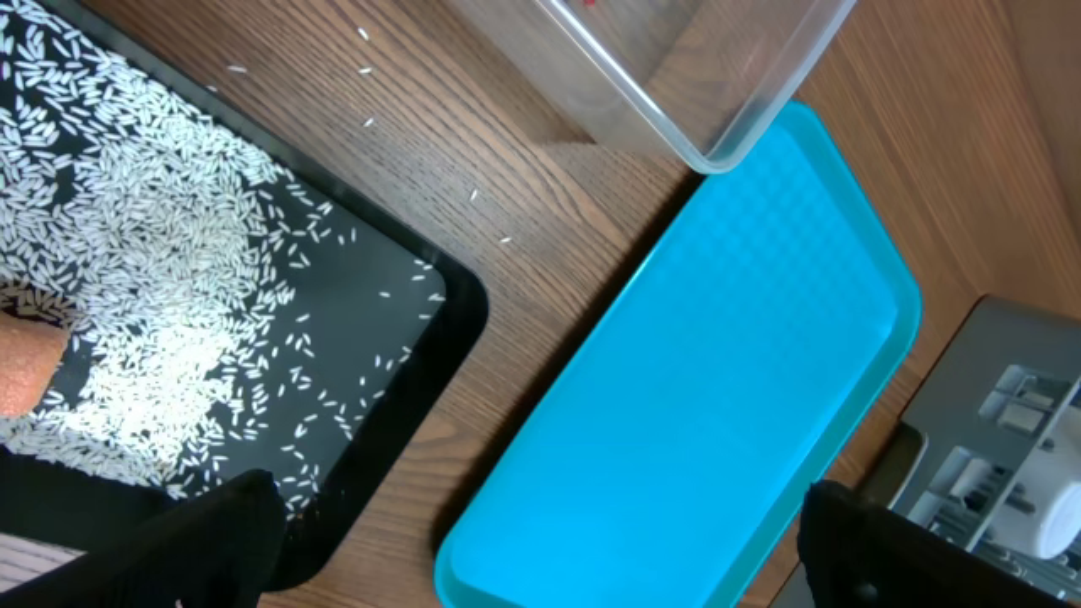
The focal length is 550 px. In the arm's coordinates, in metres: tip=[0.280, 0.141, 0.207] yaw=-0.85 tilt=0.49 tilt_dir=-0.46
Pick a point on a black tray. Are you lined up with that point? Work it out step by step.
Black tray: pixel (70, 509)
Where the gripper would land: (354, 268)
Offset right in the image ≈ -0.128 m
Offset up in the image ≈ -0.091 m
Image right, in the arm's axes = (cos(yaw), sin(yaw)) = (cos(-0.85), sin(-0.85)) = (0.660, -0.751)
Image up, in the arm's axes = (-sin(yaw), cos(yaw)) = (0.751, 0.660)
Move = offset right × image right + offset up × image up = -0.128 × (0.660, -0.751) + (-0.091) × (0.751, 0.660) = (-0.153, 0.036) m
New position = tip + move = (0.280, 0.141) + (-0.153, 0.036) = (0.127, 0.177) m
Length of the move = √((-0.153)² + 0.036²) = 0.157 m
Lined up (within 0.02 m)? 0.157 ≥ 0.02, so no
